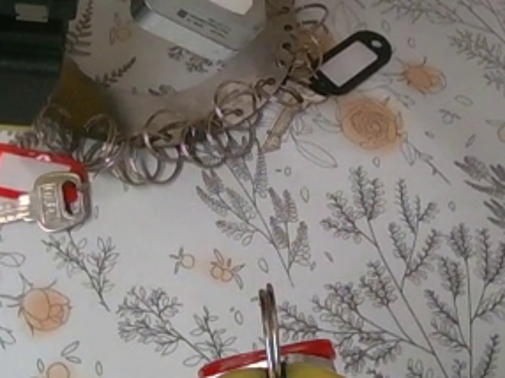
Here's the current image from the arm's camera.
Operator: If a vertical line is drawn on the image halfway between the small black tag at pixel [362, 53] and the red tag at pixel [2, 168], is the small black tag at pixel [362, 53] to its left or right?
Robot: right
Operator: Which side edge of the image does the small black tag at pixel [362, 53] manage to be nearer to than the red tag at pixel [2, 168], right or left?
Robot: right
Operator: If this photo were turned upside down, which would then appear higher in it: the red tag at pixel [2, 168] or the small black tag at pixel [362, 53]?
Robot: the red tag
